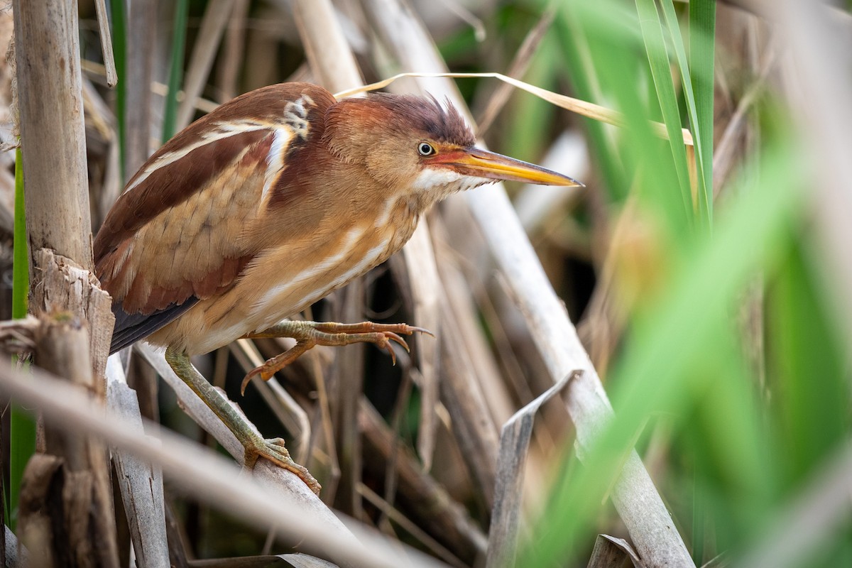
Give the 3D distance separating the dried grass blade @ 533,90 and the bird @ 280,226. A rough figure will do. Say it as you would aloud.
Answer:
One hundred nine millimetres.
